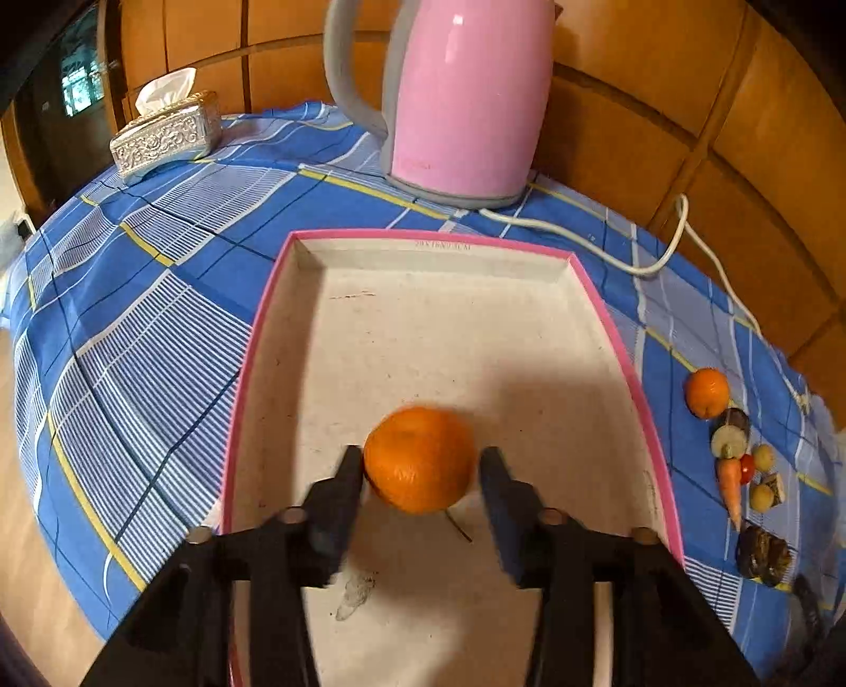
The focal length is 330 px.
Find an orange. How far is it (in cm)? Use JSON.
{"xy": [418, 454], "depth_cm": 10.0}
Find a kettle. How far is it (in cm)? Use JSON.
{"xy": [465, 120], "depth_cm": 18.8}
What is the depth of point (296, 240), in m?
0.169
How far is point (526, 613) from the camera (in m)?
0.104
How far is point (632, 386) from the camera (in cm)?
14.4
